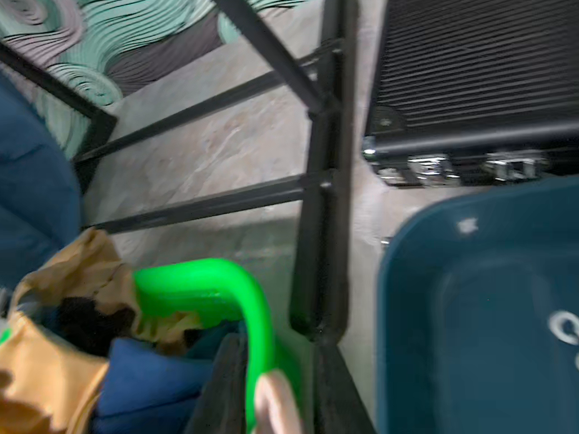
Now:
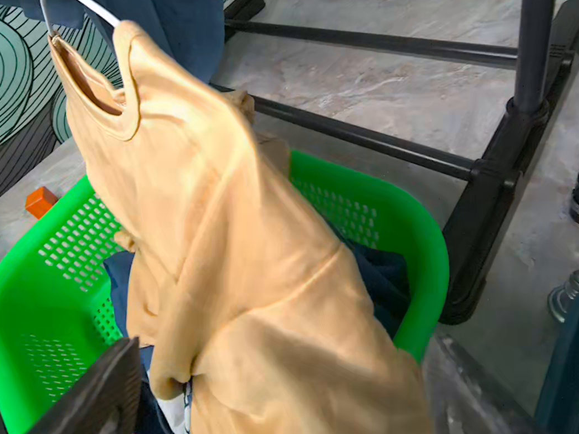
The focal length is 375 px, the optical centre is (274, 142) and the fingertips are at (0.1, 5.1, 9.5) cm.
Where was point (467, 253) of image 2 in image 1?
[316, 270]
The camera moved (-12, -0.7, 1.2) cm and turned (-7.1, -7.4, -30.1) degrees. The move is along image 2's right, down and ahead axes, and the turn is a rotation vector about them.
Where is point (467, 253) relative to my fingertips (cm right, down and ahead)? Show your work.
Same point in image 1: (316, 270)
Lens distortion: small
Corrected for the turn = (316, 270) rotated by (7.1, 7.4, 30.1) degrees = (304, 239)
Shift in x = 304 - 467 = -163 px
Pixels from centre = 304 - 274 = 30 px
Depth = (focal length * move right - pixels from centre * move ahead) / shift = (375 * (-12) - 30 * 1.2) / (-163) = (-4500 - 36) / (-163) = -4536 / (-163) = 27.8 cm
Right of the camera ~ 14.2 cm
Down from the camera ~ 7.7 cm
Offset = (right, down, depth) - fingertips = (14.2, 7.7, 27.8) - (0.1, 5.1, 9.5) = (14.1, 2.6, 18.3) cm
Between the fingers? no
